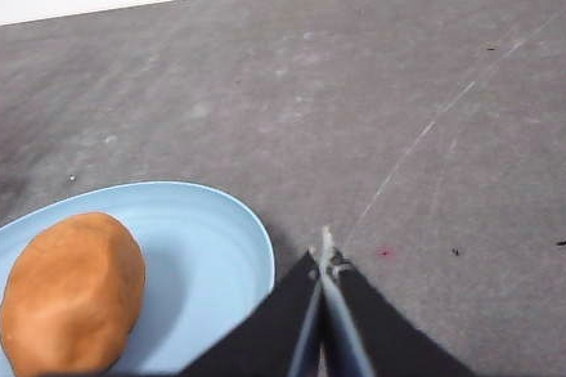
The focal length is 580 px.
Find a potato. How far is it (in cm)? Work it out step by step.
Location: (71, 292)
Edges: (0, 304), (143, 285)
Size in pixels = sqrt((143 - 0)**2 + (304 - 285)**2) = 144 px
True size ~ 6.3 cm
Distance = focal length * true size / size in pixels = 580 * 6.3 / 144 = 25.4 cm
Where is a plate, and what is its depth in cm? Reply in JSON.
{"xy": [205, 269], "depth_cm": 32.0}
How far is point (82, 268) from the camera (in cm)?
25.3
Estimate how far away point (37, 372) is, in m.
0.237
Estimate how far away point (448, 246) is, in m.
0.308
